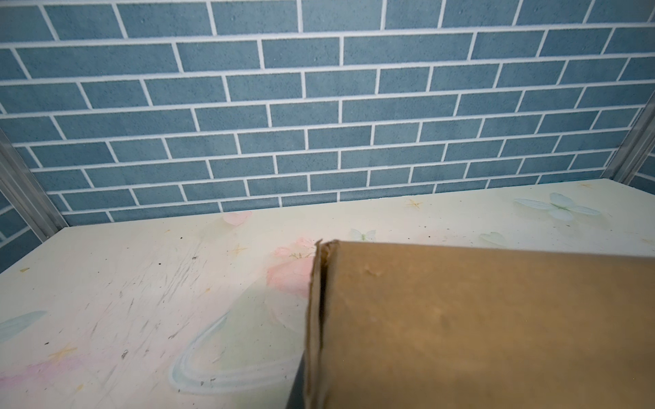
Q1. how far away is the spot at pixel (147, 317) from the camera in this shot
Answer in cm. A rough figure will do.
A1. 26 centimeters.

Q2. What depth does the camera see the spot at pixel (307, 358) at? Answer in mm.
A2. About 84 millimeters from the camera.

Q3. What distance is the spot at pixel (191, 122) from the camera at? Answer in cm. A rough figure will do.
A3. Looks like 40 centimeters.

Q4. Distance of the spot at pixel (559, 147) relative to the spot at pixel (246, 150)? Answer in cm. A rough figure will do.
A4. Approximately 66 centimeters.

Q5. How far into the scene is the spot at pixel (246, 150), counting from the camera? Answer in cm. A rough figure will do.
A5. The depth is 43 centimeters.

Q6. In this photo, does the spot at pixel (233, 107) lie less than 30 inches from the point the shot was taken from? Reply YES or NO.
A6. YES

